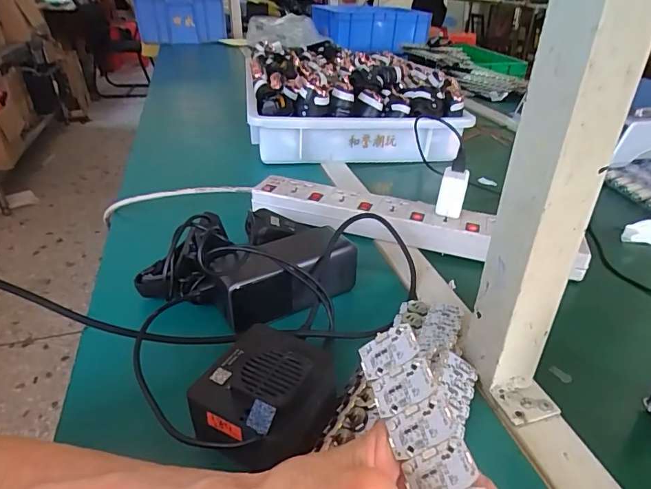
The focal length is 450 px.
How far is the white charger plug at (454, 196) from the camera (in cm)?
50.3
